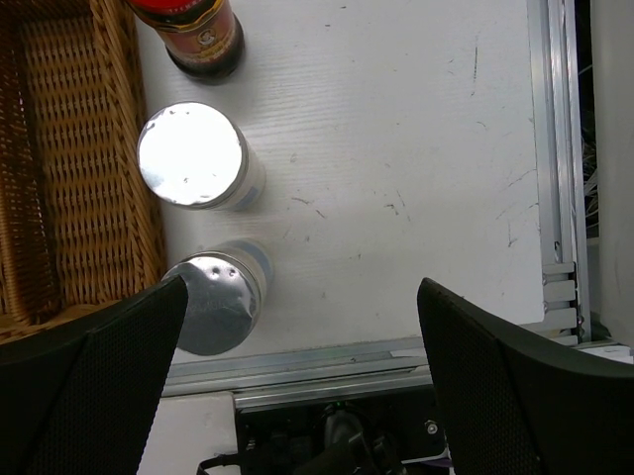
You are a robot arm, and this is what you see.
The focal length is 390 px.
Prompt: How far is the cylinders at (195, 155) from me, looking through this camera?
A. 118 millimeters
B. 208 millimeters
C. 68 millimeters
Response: B

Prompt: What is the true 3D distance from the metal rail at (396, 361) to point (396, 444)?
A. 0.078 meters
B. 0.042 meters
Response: A

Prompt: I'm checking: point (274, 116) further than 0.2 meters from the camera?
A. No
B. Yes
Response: B

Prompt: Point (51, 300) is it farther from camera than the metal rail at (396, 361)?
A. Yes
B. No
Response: B

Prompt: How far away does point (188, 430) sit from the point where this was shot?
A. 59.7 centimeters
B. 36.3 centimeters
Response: B

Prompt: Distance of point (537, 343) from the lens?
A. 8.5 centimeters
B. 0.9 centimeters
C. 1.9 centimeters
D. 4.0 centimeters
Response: A

